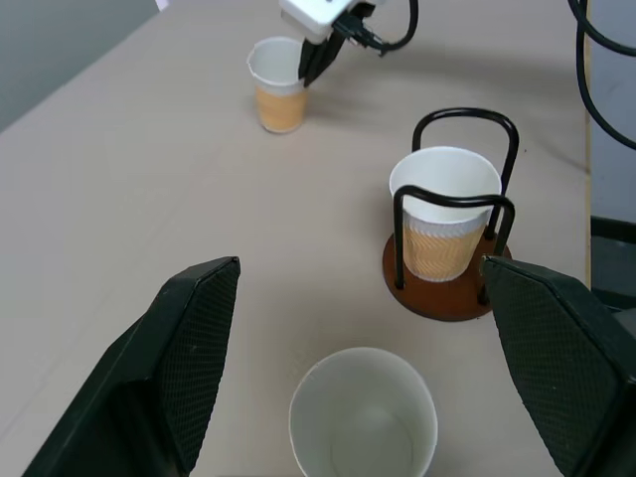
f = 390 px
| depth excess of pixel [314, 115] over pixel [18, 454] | 19 cm |
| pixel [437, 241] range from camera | 26 cm |
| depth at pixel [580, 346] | 7 cm |
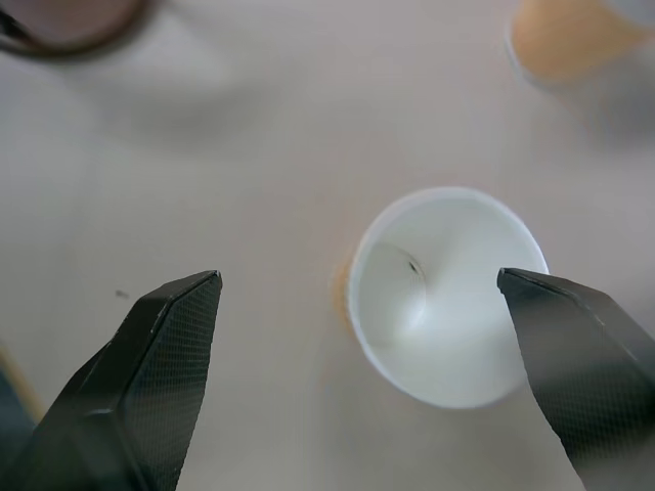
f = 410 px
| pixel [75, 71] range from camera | 20 cm |
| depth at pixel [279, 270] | 21 cm |
